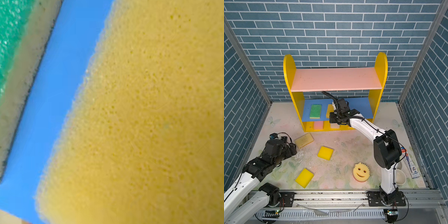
Which one is more in the foreground, the yellow-tan sponge seen at (x=193, y=104) or the surface at (x=72, y=110)? Format: JSON -> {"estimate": "yellow-tan sponge seen at (x=193, y=104)"}
How far do you reckon the surface at (x=120, y=129) is from the yellow-tan sponge seen at (x=193, y=104)? Answer in millimeters. Format: JSON -> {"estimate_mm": 26}
Could you estimate how far the surface at (x=211, y=60) is from the camera? Answer in millimeters. Format: JSON -> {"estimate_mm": 88}
Say whether the surface at (x=133, y=45) sits closer to the lens than the surface at (x=36, y=139) does. Format: JSON -> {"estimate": true}
What distance is there between the surface at (x=133, y=45) and the surface at (x=161, y=85)? Answer in millimeters. Format: JSON -> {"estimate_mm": 18}
How far from the surface at (x=36, y=139) is the surface at (x=7, y=70)? Answer in millimeters. Format: JSON -> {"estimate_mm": 33}
